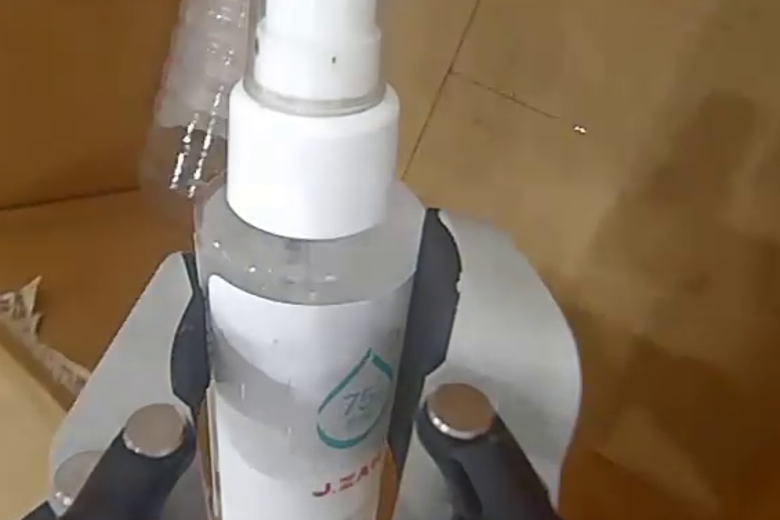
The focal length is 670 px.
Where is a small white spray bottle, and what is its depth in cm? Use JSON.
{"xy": [312, 232], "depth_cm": 9.9}
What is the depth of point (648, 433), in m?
0.249
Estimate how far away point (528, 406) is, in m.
0.089
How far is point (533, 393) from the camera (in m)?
0.090
